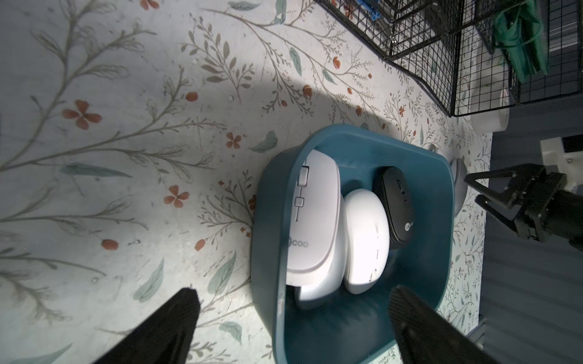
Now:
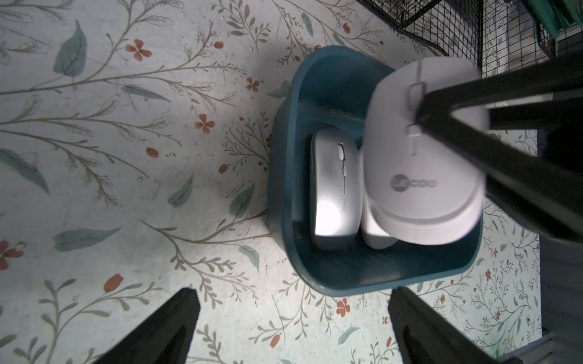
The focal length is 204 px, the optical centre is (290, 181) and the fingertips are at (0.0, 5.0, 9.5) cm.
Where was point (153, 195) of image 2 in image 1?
[113, 295]
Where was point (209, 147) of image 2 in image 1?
[182, 223]
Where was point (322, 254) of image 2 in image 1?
[307, 314]
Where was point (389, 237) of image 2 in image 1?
[368, 283]
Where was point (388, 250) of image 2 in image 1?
[368, 293]
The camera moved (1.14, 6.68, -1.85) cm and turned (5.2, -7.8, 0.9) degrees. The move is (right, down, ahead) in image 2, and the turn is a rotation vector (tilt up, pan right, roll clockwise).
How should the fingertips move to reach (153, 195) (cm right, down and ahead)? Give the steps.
In image 1: (113, 295)
Lens distortion: small
With the camera's turn undone = (113, 295) rotated by (-5.2, 7.8, -0.9) degrees = (151, 310)
Disparity in y = 310 - 195 = 115 px
Pixels from centre = 310 - 181 = 129 px
Depth = (focal length · move down - pixels from centre · move ahead) / disparity = (204 · 6.68 - 129 · (-1.85)) / 115 = (1362.72 - (-238.65)) / 115 = 1601.37 / 115 = 13.9 cm
Right of the camera = (x - centre x) · depth / focal length = (153 - 290) · 13.9 / 204 = -9.3 cm
Down from the camera = (y - centre y) · depth / focal length = (195 - 181) · 13.9 / 204 = 1.0 cm
Offset = (right, down, depth) - fingertips = (-9.3, 1.0, 13.9) - (0.0, 5.0, 9.5) = (-9.3, -4.0, 4.4) cm
Is that point where the fingertips would close? no
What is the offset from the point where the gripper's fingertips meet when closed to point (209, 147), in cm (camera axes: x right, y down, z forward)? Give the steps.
In image 1: (182, 223)
Lens distortion: small
With the camera's turn undone = (182, 223) rotated by (-5.2, 7.8, -0.9) degrees = (214, 241)
Disparity in y = 241 - 147 = 94 px
Pixels from centre = 241 - 181 = 60 px
Depth = (focal length · move down - pixels from centre · move ahead) / disparity = (204 · 6.68 - 60 · (-1.85)) / 94 = (1362.72 - (-111)) / 94 = 1473.72 / 94 = 15.7 cm
Right of the camera = (x - centre x) · depth / focal length = (209 - 290) · 15.7 / 204 = -6.2 cm
Down from the camera = (y - centre y) · depth / focal length = (147 - 181) · 15.7 / 204 = -2.6 cm
Offset = (right, down, depth) - fingertips = (-6.2, -2.6, 15.7) - (0.0, 5.0, 9.5) = (-6.2, -7.6, 6.2) cm
Is that point where the fingertips would close? no
